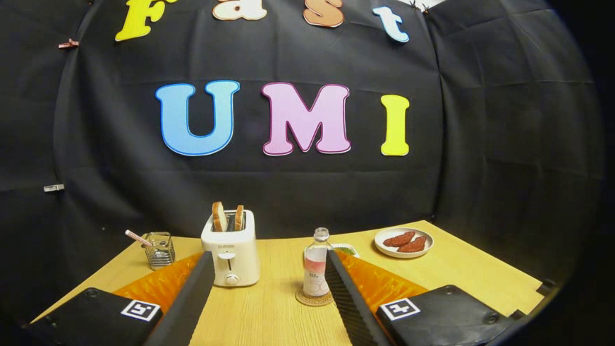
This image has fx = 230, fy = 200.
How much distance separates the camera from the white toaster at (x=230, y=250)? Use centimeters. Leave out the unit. 45
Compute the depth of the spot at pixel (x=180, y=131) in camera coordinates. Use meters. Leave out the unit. 0.71
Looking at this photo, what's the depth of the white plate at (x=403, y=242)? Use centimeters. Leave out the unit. 68
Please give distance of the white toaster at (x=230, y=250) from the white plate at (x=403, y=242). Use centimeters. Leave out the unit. 54
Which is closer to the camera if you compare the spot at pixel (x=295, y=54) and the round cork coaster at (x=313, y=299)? round cork coaster at (x=313, y=299)
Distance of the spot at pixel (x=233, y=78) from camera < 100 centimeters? Yes.
